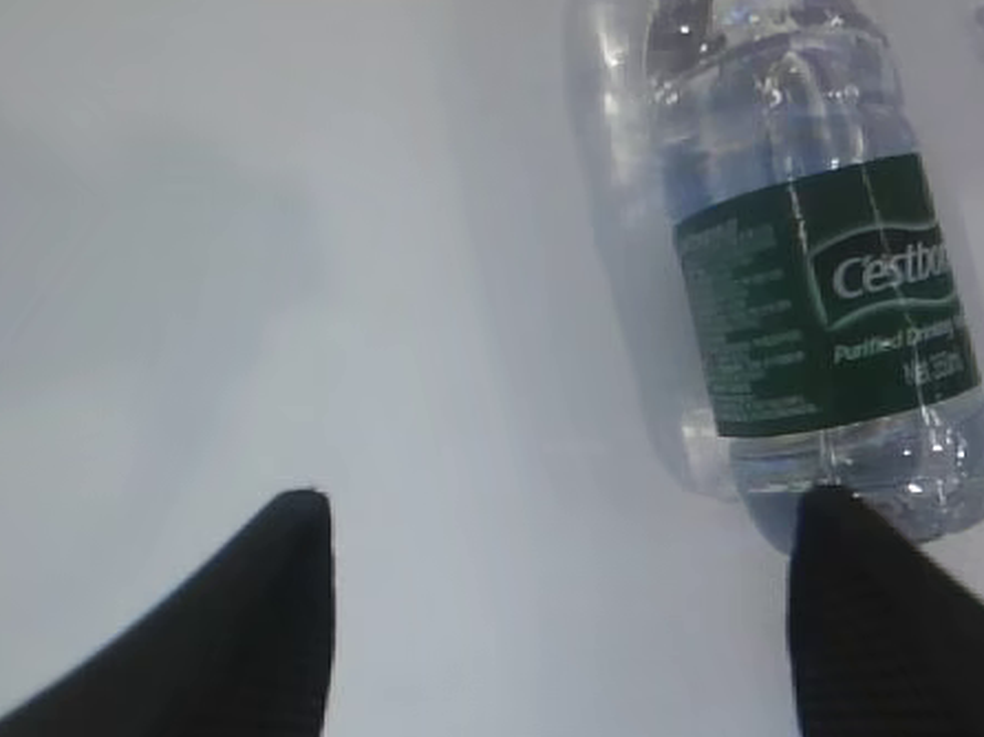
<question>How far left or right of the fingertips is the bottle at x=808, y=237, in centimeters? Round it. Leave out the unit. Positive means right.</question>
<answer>+5</answer>
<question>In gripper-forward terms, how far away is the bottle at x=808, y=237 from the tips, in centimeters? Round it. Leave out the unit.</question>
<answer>12</answer>
